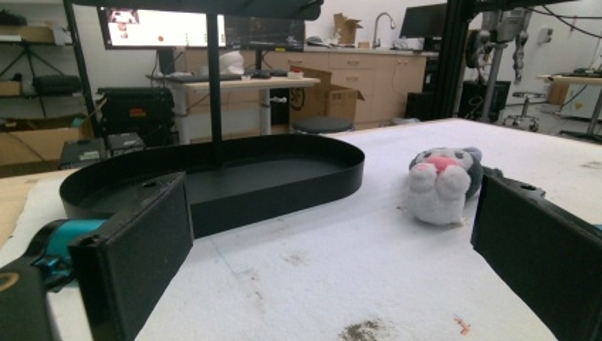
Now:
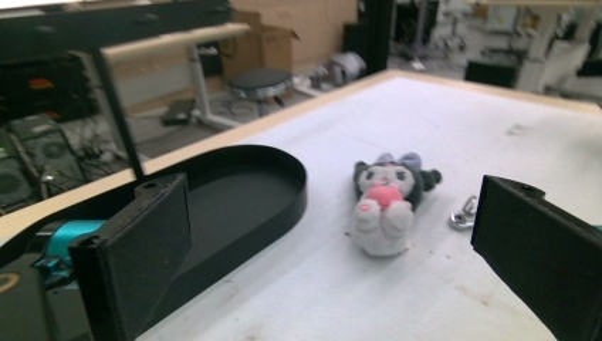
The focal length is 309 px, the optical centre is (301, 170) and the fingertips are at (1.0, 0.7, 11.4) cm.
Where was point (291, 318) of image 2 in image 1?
[337, 251]
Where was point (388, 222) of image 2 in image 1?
[444, 181]
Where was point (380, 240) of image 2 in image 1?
[434, 201]
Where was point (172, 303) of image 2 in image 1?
[224, 224]
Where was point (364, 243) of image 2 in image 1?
[416, 204]
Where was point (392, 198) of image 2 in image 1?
[449, 163]
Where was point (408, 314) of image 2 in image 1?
[458, 268]
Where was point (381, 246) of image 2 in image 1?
[434, 207]
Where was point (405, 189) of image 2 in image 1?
[463, 165]
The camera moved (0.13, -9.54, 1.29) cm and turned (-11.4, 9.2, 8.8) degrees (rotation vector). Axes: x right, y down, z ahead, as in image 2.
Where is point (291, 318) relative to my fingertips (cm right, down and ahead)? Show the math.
Same point in image 1: (337, 251)
Lens distortion: small
Corrected for the turn = (337, 251) rotated by (11.4, -9.2, -8.8) degrees = (294, 185)
Shift in y = 185 - 318 = -133 px
Pixels from centre = 185 - 170 = 15 px
Depth = (focal length * move down - pixels from centre * move ahead) / shift = (309 * (-9.54) - 15 * 1.29) / (-133) = (-2947.86 - 19.35) / (-133) = -2967.21 / (-133) = 22.3 cm
Right of the camera = (x - centre x) * depth / focal length = (291 - 301) * 22.3 / 309 = -0.7 cm
Down from the camera = (y - centre y) * depth / focal length = (318 - 170) * 22.3 / 309 = 10.7 cm
Offset = (right, down, depth) - fingertips = (-0.7, 10.7, 22.3) - (1.0, 0.7, 11.4) = (-1.7, 10.0, 10.9) cm
Would closing now pinch that exact spot? no
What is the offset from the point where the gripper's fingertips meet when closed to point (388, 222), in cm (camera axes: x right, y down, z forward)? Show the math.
Same point in image 1: (444, 181)
Lens distortion: small
Corrected for the turn = (444, 181) rotated by (11.4, -9.2, -8.8) degrees = (385, 103)
Shift in y = 103 - 222 = -119 px
Pixels from centre = 103 - 170 = -67 px
Depth = (focal length * move down - pixels from centre * move ahead) / shift = (309 * (-9.54) - (-67) * 1.29) / (-119) = (-2947.86 - (-86.43)) / (-119) = -2861.43 / (-119) = 24.0 cm
Right of the camera = (x - centre x) * depth / focal length = (388 - 301) * 24.0 / 309 = 6.8 cm
Down from the camera = (y - centre y) * depth / focal length = (222 - 170) * 24.0 / 309 = 4.0 cm
Offset = (right, down, depth) - fingertips = (6.8, 4.0, 24.0) - (1.0, 0.7, 11.4) = (5.8, 3.3, 12.6) cm
Would closing now pinch that exact spot? no
